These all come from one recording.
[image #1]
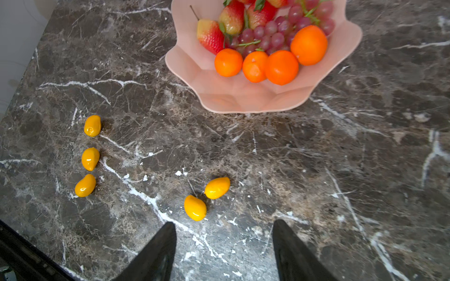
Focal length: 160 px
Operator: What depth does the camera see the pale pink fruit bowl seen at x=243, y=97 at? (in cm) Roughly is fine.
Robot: 23 cm.
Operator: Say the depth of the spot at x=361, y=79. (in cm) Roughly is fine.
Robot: 23 cm.
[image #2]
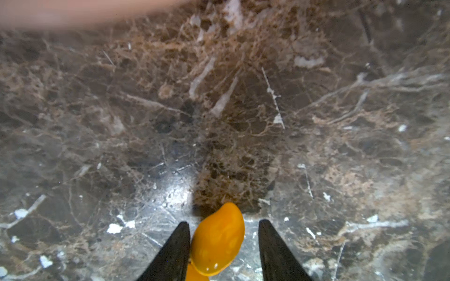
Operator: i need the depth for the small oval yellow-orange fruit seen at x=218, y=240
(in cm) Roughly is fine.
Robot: 9 cm.
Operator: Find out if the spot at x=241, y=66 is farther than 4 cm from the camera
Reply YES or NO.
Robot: YES.
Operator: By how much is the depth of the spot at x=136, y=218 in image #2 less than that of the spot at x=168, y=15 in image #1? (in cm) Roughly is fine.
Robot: 22 cm.
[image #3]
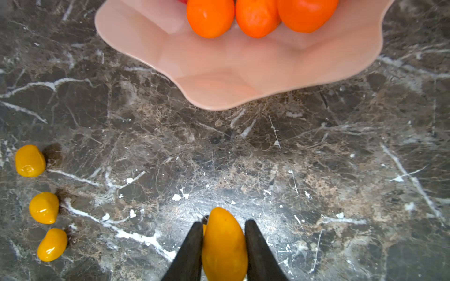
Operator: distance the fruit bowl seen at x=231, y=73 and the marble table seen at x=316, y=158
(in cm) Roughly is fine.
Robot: 12 cm.
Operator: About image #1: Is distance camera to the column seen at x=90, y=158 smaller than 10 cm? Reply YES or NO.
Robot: NO.
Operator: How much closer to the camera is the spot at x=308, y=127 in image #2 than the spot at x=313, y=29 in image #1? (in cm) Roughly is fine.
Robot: 9 cm.
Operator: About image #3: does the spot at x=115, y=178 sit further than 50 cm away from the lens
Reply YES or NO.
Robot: NO.
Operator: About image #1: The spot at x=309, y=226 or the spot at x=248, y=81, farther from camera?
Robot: The spot at x=248, y=81.
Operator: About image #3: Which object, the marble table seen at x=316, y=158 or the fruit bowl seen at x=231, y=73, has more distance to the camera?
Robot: The marble table.
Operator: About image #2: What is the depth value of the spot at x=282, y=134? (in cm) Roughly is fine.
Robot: 9 cm.
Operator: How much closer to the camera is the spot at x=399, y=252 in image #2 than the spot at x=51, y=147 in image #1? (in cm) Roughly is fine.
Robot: 22 cm.
